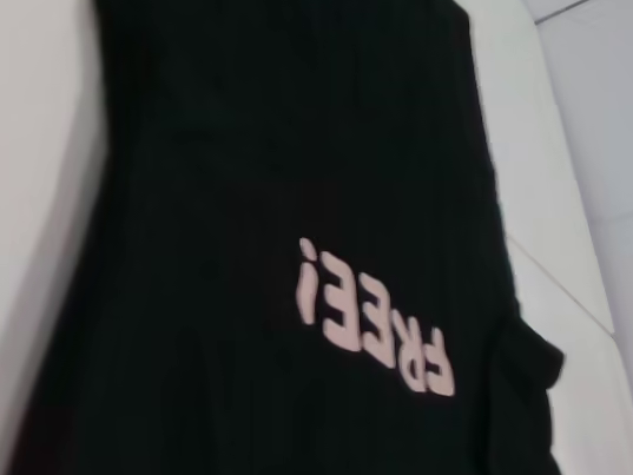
* **measured depth of pixel x=182, y=464:** 10.0 in
* **camera-to-pixel x=487, y=216 distance:** 26.2 in
* **d(pixel x=487, y=216, pixel x=182, y=464):** 18.5 in
* **pixel x=494, y=160 depth (from camera):** 29.8 in
* **distance camera to pixel x=582, y=96:** 45.2 in
* **camera range to pixel x=71, y=217:** 10.1 in
* **camera depth of pixel x=259, y=428:** 11.9 in
